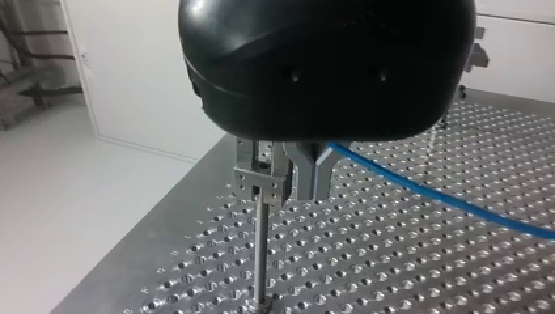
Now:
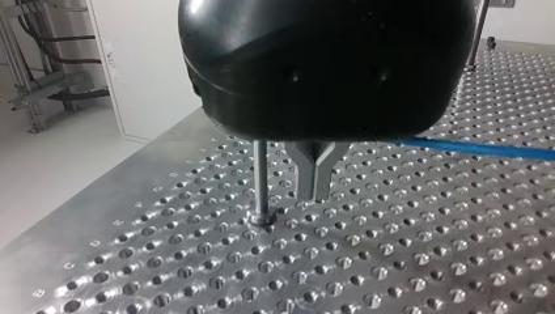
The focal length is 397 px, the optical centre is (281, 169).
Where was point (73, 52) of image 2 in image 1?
[44, 47]
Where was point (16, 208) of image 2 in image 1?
out of view
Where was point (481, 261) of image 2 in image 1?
out of view
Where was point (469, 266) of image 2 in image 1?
out of view
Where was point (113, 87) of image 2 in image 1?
[87, 87]
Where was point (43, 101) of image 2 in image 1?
[13, 97]
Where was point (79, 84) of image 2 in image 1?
[50, 80]
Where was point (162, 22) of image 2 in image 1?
[141, 27]
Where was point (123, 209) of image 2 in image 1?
[133, 297]
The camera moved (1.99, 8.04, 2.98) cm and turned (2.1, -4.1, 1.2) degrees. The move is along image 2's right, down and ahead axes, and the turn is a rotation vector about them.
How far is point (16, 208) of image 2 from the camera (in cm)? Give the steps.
Match in image 1: out of view, so can't triangulate
Estimated depth: about 135.3 cm
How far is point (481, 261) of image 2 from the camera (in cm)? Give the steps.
Match in image 1: out of view, so can't triangulate
Estimated depth: about 23.2 cm
